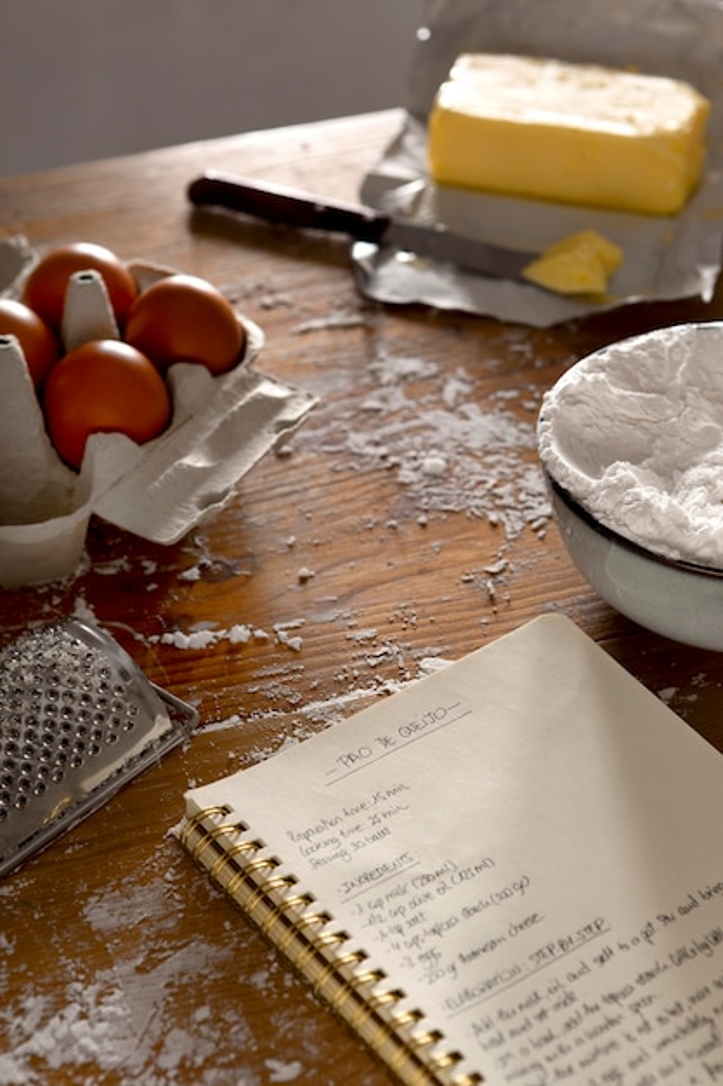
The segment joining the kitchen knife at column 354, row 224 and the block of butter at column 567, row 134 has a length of 4.6 inches.
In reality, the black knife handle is 0.7 inches wide.
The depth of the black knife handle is 43.3 inches.
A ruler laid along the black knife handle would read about 4.1 inches.
